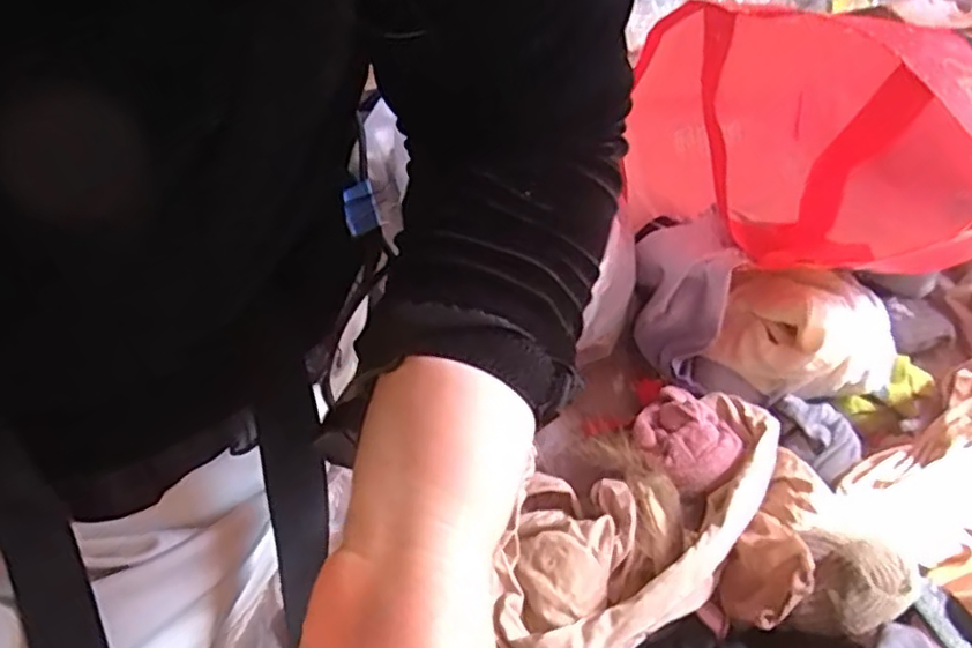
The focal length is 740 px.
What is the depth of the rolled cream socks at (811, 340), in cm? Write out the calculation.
Edges: (702, 354), (897, 354)
Physical span ≈ 13.5 cm
Apparent span = 897 - 702 = 195 px
Depth = focal length × physical span / apparent span = 740 × 13.5 / 195 = 51.2 cm
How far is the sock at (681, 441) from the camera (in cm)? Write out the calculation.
Edges: (649, 403), (724, 477)
Physical span ≈ 6.6 cm
Apparent span = √((724 - 649)² + (477 - 403)²) = 105 px
Depth = focal length × physical span / apparent span = 740 × 6.6 / 105 = 46.5 cm
